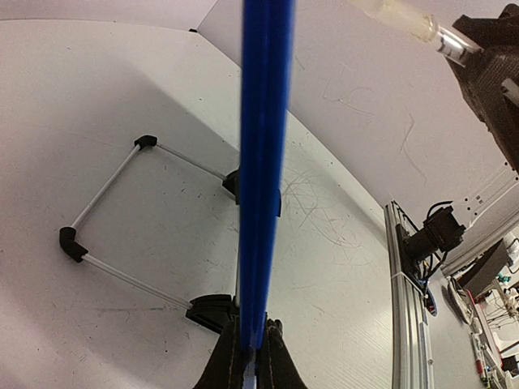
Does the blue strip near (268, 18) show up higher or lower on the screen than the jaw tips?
Higher.

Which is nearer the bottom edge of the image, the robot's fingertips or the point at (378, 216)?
The robot's fingertips.

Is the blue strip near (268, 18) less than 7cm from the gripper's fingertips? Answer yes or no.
No.

